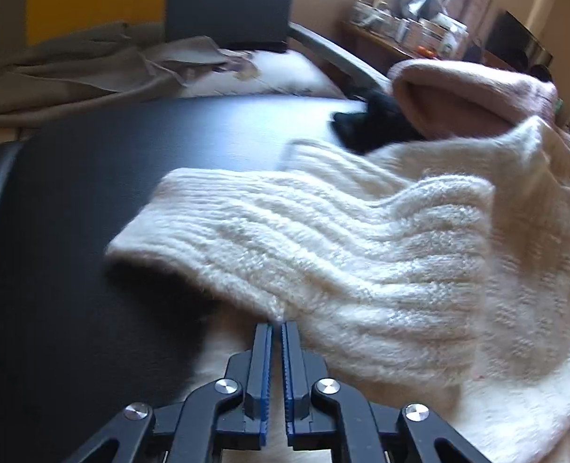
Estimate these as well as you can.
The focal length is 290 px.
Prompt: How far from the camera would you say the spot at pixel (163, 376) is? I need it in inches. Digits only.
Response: 4.7

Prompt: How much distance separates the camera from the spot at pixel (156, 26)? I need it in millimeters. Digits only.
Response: 520

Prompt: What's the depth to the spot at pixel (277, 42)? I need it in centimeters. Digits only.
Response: 67.6

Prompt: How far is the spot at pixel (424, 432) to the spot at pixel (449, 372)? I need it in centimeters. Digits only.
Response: 6.5

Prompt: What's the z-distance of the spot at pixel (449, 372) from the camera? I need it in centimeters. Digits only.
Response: 10.4

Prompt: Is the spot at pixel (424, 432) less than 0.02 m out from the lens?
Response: no

